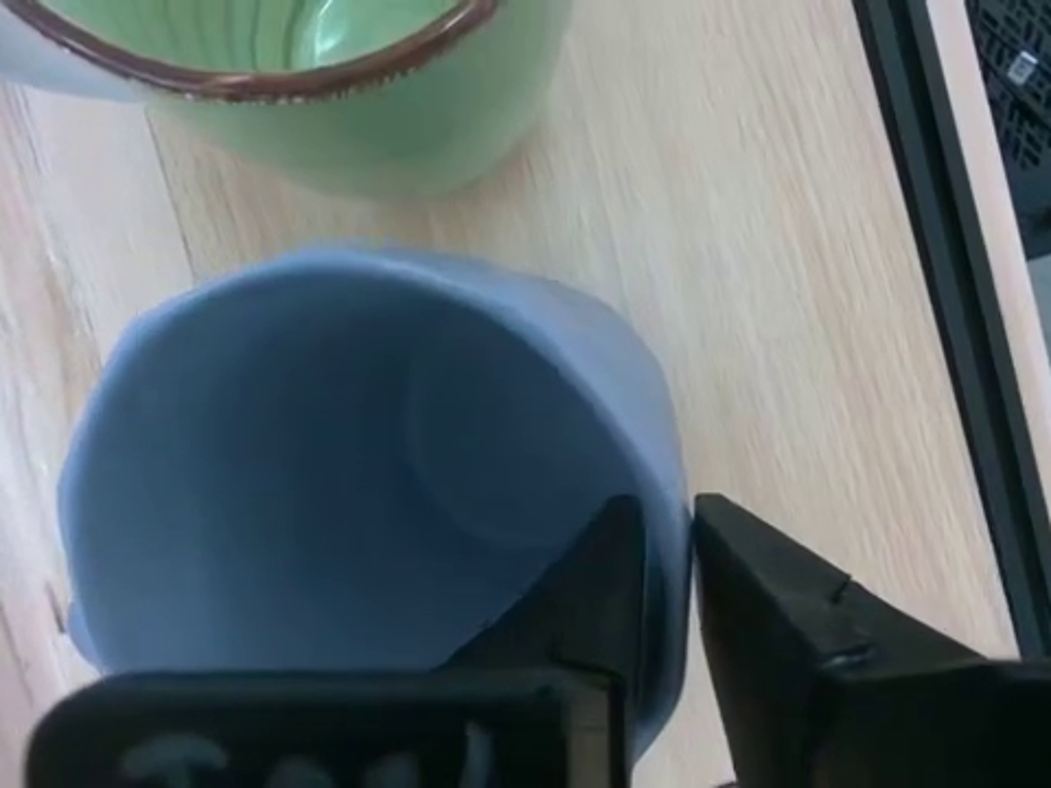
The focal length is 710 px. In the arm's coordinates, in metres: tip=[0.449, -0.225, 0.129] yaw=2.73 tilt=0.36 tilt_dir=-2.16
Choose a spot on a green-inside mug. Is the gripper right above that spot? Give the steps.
Green-inside mug: at (377, 95)
Spot straight below the gripper: (609, 461)
Gap right in the image ≈ -0.040 m
Gap up in the image ≈ 0.059 m
Image right, in the arm's axes = (cos(yaw), sin(yaw)) = (cos(2.73), sin(2.73)) = (-0.916, 0.400)
Image up, in the arm's axes = (-sin(yaw), cos(yaw)) = (-0.400, -0.916)
Move = gap right · image right + gap up · image up = -0.040 · (-0.916, 0.400) + 0.059 · (-0.400, -0.916) = (0.013, -0.070) m
New position = tip + move = (0.449, -0.225) + (0.013, -0.070) = (0.462, -0.295) m
Distance to move = √(0.013² + (-0.070)²) = 0.071 m
Lined up (within 0.02 m)? 0.071 ≥ 0.02, so no
